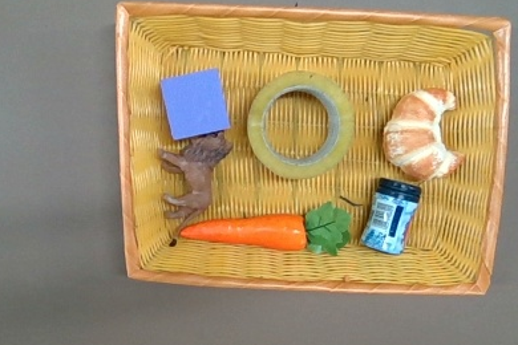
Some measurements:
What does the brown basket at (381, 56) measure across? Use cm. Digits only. 39
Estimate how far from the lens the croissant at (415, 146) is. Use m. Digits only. 0.54
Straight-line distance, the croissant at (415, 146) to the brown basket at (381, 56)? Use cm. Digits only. 11
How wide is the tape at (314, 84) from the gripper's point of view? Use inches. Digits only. 4
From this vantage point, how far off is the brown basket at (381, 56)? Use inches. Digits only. 22
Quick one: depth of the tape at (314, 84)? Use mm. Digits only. 531
